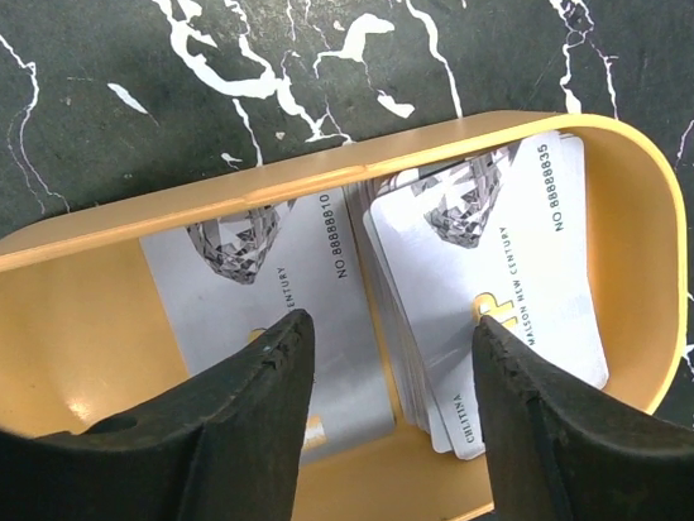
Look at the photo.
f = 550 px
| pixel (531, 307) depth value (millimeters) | 150 |
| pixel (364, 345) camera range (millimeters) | 169 |
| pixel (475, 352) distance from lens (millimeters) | 132 |
